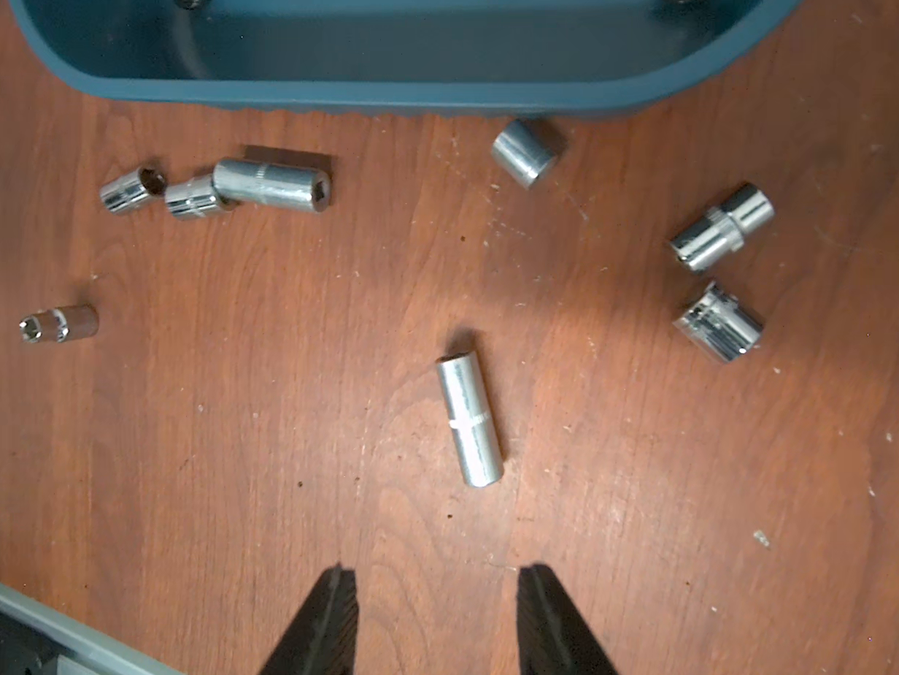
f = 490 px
Robot self-check: advance 7 cm in gripper direction; still short of the long socket? (yes/no) yes
teleop check: sideways distance from claw to the long socket? In centimetres, please. Use signs: + is right. 0.7
